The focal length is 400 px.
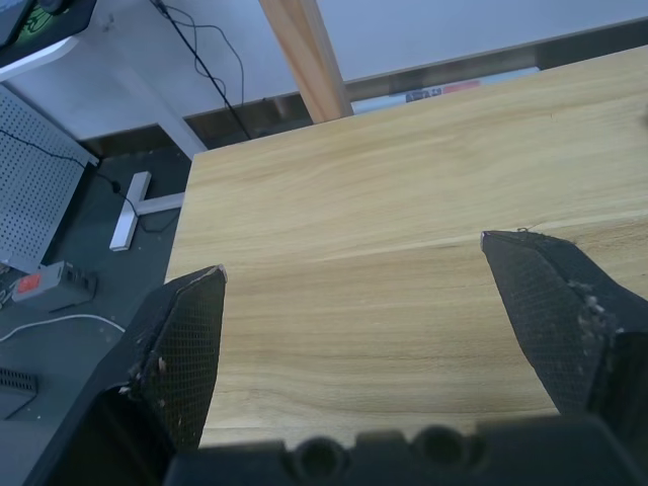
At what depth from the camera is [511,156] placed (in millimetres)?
239

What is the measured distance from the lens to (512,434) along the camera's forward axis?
0.168 ft

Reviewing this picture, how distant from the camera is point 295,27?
0.253 m

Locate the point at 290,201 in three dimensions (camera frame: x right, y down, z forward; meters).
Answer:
(-0.022, -0.028, 0.276)

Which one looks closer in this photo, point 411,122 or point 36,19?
point 411,122

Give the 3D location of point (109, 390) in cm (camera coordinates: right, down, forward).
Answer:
(-3.4, 2.4, 6.5)

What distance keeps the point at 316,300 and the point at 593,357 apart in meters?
0.171

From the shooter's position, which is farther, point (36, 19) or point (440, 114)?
point (36, 19)

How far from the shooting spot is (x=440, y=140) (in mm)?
261

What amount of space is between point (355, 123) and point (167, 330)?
0.251 m

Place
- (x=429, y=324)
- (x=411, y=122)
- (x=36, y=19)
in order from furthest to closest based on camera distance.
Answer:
(x=36, y=19), (x=411, y=122), (x=429, y=324)

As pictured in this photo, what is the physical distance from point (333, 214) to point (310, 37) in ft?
0.372

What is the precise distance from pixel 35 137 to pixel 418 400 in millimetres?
1405

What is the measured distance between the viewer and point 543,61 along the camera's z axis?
1.043 meters

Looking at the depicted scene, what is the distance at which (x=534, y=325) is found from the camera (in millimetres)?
84

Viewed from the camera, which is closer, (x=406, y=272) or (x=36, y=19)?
(x=406, y=272)

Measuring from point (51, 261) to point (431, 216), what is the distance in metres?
1.389

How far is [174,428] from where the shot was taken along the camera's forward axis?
0.237ft

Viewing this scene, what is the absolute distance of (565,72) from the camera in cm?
25.3

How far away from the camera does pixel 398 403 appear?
0.617ft

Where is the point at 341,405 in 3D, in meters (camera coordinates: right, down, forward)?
(0.009, 0.079, 0.196)

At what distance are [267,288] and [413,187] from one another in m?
0.109

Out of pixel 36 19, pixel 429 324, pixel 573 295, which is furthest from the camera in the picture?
pixel 36 19
